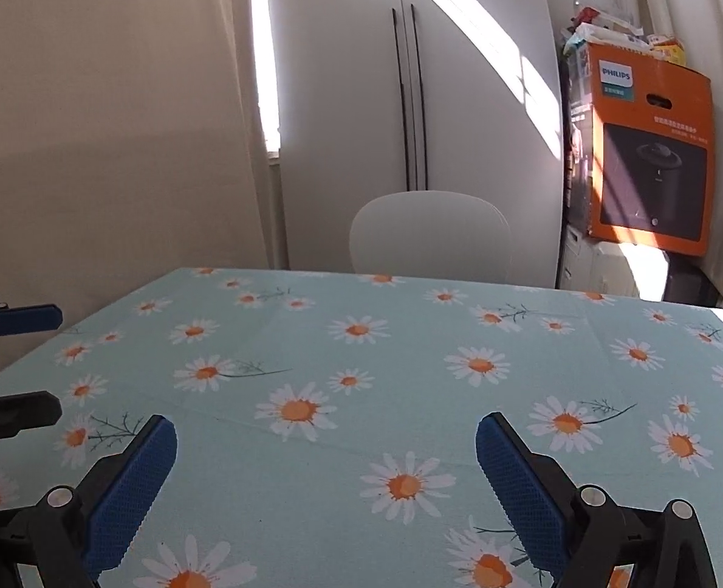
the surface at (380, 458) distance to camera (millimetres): 220
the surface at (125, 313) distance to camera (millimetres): 448
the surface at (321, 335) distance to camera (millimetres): 377
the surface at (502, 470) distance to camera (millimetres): 92
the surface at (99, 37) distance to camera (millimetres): 393
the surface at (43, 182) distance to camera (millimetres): 348
